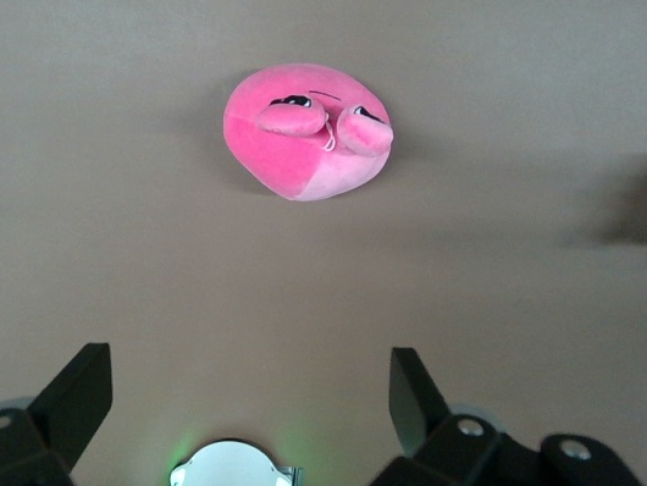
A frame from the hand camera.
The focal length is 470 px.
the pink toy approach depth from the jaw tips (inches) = 10.1
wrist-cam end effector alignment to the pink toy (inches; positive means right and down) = (1.4, -3.8)
